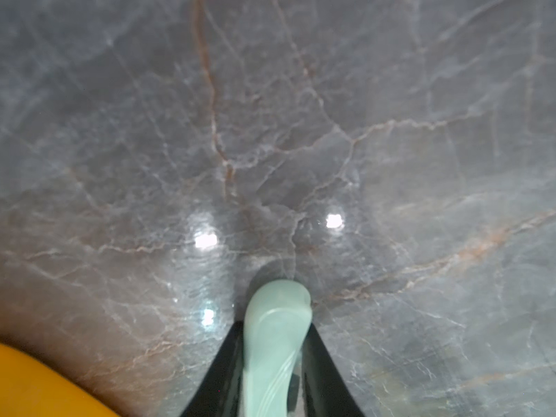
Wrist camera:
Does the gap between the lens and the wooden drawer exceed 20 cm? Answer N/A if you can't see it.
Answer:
N/A
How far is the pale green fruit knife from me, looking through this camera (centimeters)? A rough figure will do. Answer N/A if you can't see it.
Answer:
It's roughly 9 cm from the lens.
